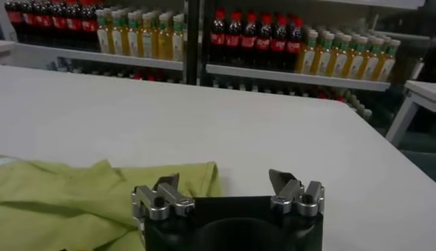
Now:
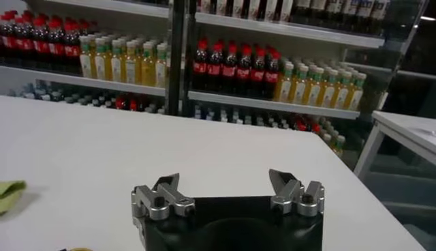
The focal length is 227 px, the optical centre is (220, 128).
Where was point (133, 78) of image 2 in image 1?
[150, 52]
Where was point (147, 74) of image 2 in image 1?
[164, 47]
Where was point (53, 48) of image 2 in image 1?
[71, 23]
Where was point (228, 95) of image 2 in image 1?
[247, 67]
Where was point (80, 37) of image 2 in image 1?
[96, 11]
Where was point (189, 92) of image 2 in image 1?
[207, 65]
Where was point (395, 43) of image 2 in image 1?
out of view
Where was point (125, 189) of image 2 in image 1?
[147, 152]
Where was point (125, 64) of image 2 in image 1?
[142, 38]
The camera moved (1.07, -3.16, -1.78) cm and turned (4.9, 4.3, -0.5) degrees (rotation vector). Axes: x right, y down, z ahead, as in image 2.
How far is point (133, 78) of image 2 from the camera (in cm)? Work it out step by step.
Same point in image 1: (150, 52)
Lens distortion: small
With the camera's turn undone = (150, 52) rotated by (-4.9, -4.3, 0.5) degrees = (133, 71)
Parallax in y = 71 − 78 = -7 px, too small to triangulate
Depth ≈ 111.3 cm
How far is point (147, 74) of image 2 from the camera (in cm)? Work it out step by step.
Same point in image 1: (164, 47)
Lens distortion: small
With the camera's turn undone = (164, 47) rotated by (-4.9, -4.3, 0.5) degrees = (148, 66)
Parallax in y = 66 − 74 = -8 px, too small to triangulate
Depth ≈ 111.6 cm
